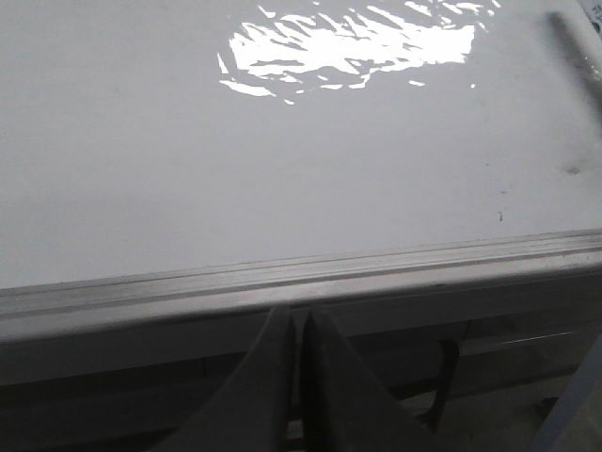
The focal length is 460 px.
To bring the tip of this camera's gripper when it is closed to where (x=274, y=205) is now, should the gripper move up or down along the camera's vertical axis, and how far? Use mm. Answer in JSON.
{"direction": "up", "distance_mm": 34}

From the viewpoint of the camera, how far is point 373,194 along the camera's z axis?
8.52 inches

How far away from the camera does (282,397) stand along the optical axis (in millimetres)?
74

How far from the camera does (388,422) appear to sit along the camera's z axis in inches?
2.65

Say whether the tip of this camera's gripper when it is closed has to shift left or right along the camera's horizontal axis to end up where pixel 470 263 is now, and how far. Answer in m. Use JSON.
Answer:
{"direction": "right", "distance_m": 0.079}

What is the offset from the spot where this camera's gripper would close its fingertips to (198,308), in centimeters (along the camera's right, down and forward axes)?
(-3.9, 0.5, 6.1)

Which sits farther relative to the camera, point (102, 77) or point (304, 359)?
point (102, 77)

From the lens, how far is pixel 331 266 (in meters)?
0.205

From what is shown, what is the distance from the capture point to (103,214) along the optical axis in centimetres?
19.5

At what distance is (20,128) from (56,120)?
0.048 feet

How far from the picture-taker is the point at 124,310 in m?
0.174

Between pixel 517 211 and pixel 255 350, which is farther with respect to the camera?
pixel 517 211

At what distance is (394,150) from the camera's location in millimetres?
223

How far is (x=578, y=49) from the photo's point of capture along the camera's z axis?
25.0 cm

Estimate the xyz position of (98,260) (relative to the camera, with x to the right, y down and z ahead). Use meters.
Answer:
(-0.083, 0.022, 0.191)

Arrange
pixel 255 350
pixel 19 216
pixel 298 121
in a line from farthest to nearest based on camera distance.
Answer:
1. pixel 298 121
2. pixel 19 216
3. pixel 255 350

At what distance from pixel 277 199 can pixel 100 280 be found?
7.9cm

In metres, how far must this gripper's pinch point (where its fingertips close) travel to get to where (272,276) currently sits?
0.082

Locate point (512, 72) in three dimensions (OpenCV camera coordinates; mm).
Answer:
(109, -69, 242)

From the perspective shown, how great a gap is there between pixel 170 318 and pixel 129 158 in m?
0.072

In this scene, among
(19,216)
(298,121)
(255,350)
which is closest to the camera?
(255,350)

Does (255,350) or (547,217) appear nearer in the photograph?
(255,350)

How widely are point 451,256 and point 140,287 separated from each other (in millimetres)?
137

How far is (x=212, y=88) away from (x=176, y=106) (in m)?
0.018

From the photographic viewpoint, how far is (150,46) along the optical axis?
21.2 cm

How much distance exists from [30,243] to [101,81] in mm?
75

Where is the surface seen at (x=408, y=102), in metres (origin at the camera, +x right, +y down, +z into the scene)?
(0.053, -0.052, 0.230)
